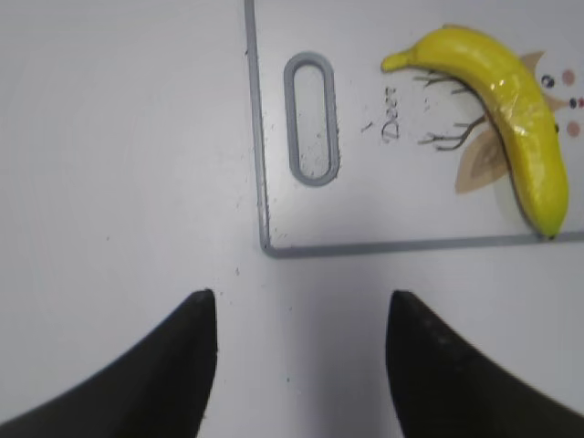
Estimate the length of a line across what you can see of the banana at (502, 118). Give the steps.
True size ≈ 14.8 cm
Opposite edges: (424, 37), (567, 185)
Size in pixels = √((567 − 424)² + (185 − 37)²) = 206 px
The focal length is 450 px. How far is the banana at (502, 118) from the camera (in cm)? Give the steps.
Distance = focal length × true size ÷ size in pixels = 450 × 14.8 ÷ 206 = 32.3 cm
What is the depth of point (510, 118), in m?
0.323
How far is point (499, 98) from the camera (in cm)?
32.3
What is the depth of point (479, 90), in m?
0.335
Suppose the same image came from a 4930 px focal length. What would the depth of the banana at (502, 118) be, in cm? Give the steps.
Distance = focal length × true size ÷ size in pixels = 4930 × 14.8 ÷ 206 = 354.2 cm
